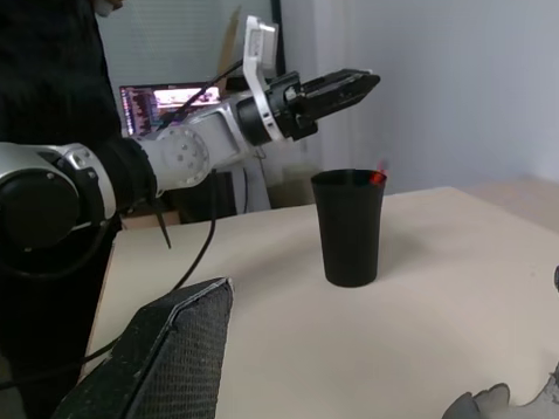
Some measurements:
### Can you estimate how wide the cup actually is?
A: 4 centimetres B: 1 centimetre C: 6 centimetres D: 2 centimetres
C

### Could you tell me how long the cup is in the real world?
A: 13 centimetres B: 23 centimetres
A

